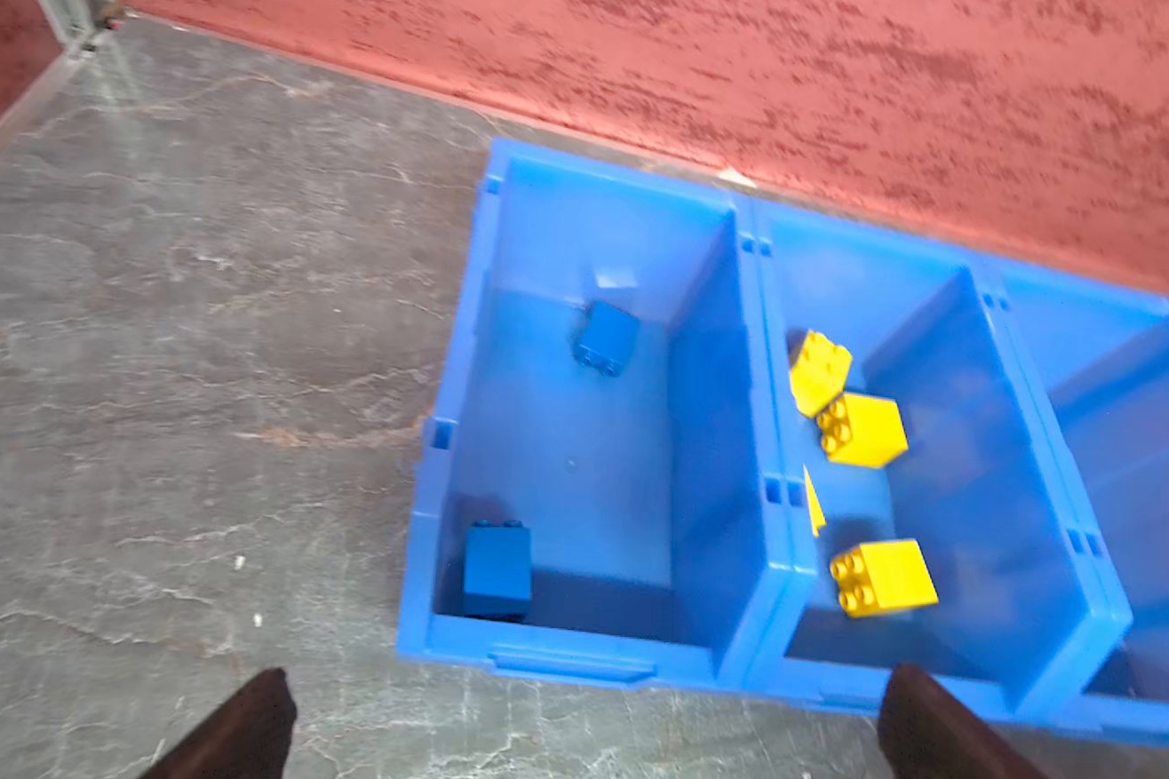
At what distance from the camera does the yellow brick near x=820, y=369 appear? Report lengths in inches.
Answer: Approximately 15.5 in.
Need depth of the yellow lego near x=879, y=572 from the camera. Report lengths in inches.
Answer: About 13.2 in.
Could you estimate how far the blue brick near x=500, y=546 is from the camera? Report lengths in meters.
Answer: Estimated at 0.297 m.
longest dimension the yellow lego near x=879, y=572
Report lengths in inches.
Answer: That's around 1.9 in.
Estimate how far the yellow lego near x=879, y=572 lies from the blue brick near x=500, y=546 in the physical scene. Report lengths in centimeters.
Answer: I'd say 21.2 cm.
